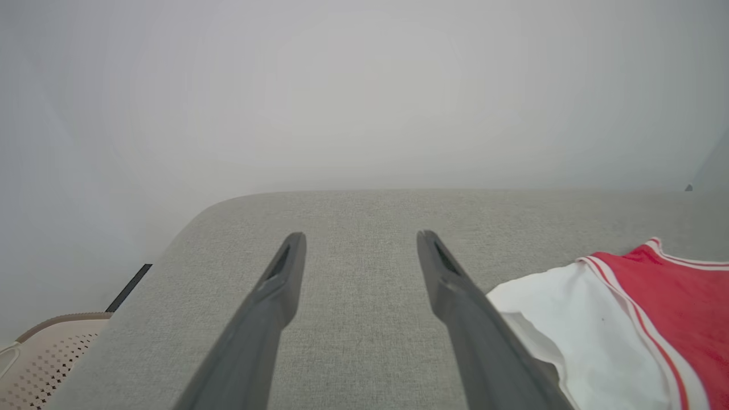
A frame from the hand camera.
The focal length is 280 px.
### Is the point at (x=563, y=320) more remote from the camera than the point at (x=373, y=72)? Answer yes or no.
no

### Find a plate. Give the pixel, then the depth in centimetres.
I can't see the plate here.

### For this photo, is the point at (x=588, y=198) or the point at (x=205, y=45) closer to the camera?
Pretty sure it's the point at (x=588, y=198).

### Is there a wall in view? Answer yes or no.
yes

